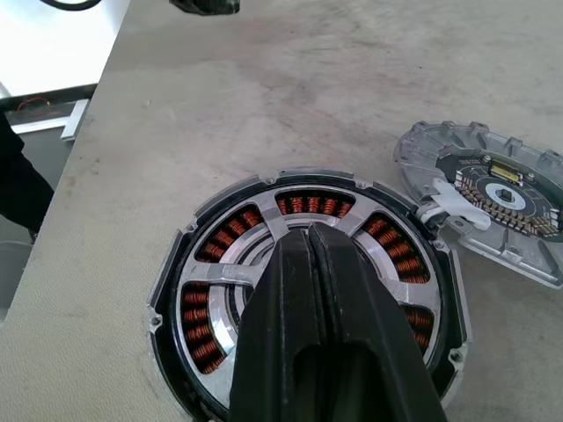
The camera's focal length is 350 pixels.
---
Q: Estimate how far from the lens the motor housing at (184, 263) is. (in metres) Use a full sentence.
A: From the lens, the motor housing at (184, 263) is about 0.115 m away.
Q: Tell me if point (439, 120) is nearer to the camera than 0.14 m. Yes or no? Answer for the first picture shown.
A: No.
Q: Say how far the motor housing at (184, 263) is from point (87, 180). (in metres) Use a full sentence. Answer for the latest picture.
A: Taking depth into account, the motor housing at (184, 263) and point (87, 180) are 0.128 m apart.
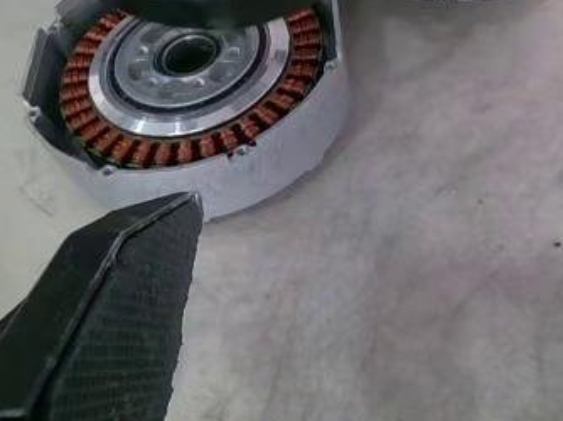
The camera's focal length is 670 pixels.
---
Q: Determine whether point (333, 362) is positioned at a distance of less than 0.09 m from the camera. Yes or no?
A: No.
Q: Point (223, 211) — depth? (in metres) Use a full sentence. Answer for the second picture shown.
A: Point (223, 211) has a depth from the camera of 0.181 m.
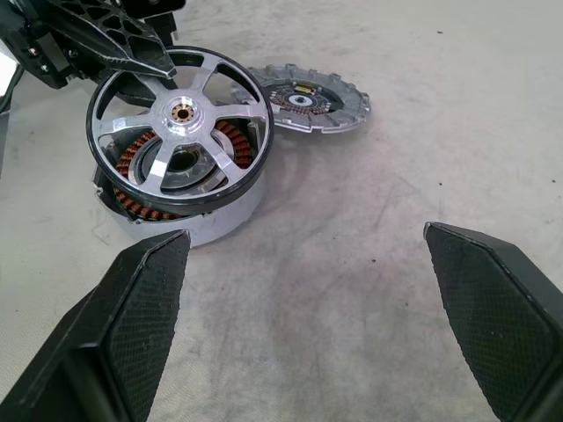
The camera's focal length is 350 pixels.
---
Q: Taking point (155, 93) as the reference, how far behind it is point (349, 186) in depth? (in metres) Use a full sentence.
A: Subtracting the depth of point (155, 93) from that of point (349, 186) gives 0.057 m.
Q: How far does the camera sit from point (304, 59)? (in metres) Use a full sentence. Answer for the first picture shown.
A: The distance between the lens and point (304, 59) is 0.264 m.
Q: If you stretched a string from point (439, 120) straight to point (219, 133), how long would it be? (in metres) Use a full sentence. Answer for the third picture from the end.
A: In the real scene, point (439, 120) and point (219, 133) are separated by 0.136 m, point to point.
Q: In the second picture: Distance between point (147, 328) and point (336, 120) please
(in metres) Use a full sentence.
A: Between point (147, 328) and point (336, 120), the distance is 0.113 m.
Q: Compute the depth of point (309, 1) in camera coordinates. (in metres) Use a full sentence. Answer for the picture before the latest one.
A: From where the picture was taken, point (309, 1) is about 0.139 m away.
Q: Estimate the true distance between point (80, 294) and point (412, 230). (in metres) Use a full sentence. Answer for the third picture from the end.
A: Measured in 3D, the distance from point (80, 294) to point (412, 230) is 0.145 m.
